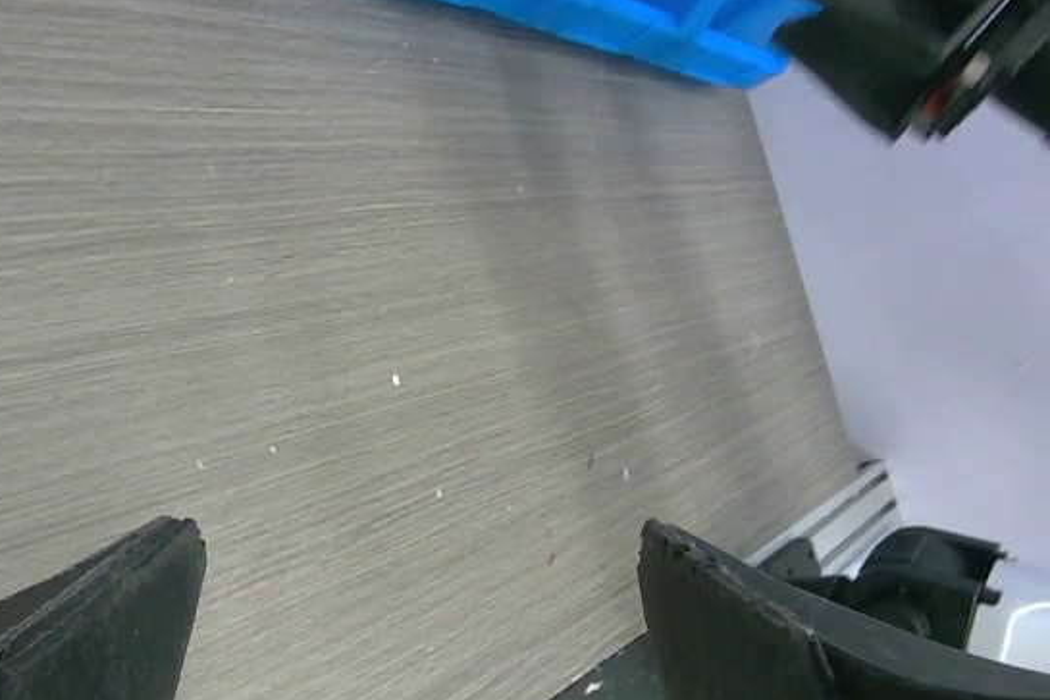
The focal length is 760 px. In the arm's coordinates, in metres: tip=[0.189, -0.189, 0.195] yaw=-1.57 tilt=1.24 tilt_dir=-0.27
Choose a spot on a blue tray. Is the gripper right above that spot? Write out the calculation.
Blue tray: at (594, 10)
Where the gripper would land: (126, 595)
Gap right in the picture ≈ 0.228 m
Gap up in the picture ≈ 0.370 m
Picture right, in the arm's axes = (cos(yaw), sin(yaw)) = (cos(-1.57), sin(-1.57)) = (0.001, -1.000)
Picture up, in the arm's axes = (-sin(yaw), cos(yaw)) = (1.000, 0.001)
Move = gap right * picture right + gap up * picture up = 0.228 * (0.001, -1.000) + 0.370 * (1.000, 0.001) = (0.370, -0.228) m
New position = tip + move = (0.189, -0.189) + (0.370, -0.228) = (0.559, -0.417) m
Distance to move = sqrt(0.370^2 + (-0.228)^2) = 0.435 m
Lined up (within 0.02 m)? 0.435 >= 0.02, so no
